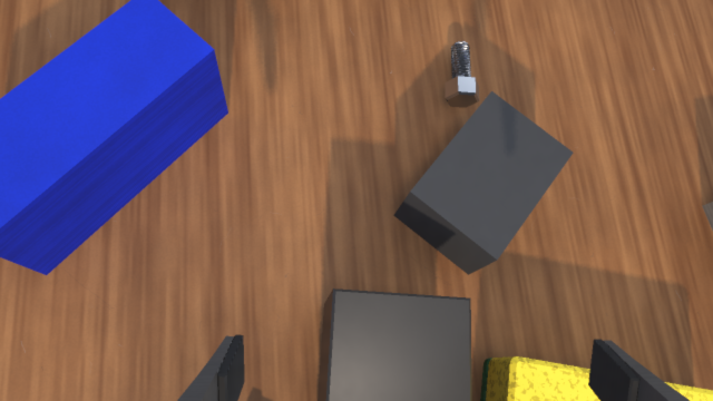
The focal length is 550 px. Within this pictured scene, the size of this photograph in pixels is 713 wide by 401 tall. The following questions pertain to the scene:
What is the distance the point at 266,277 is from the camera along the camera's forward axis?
25.0cm

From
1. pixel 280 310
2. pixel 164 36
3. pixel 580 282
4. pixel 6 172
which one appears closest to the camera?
pixel 6 172

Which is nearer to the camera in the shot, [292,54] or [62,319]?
[62,319]

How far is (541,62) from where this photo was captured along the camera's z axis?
0.302 meters

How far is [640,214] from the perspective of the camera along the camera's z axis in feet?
0.927

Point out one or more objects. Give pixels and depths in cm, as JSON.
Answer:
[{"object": "bolt", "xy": [461, 80], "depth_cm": 27.5}, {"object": "cube", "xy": [396, 348], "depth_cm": 19.7}, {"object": "block", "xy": [484, 185], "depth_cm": 23.5}]

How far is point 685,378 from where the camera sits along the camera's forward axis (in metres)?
0.260

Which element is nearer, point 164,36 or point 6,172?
point 6,172

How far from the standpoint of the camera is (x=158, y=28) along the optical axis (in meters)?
0.217

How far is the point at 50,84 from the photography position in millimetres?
205

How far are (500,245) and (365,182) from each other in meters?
0.074

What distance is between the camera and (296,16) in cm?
29.2

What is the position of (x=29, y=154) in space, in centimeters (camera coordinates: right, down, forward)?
(-11.7, -1.6, 19.6)

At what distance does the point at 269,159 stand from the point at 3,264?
0.124m

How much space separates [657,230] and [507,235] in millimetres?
105

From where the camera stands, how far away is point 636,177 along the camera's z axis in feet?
0.947

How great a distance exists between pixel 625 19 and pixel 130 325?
310 millimetres

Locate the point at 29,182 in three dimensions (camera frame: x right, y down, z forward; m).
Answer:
(-0.115, -0.006, 0.193)
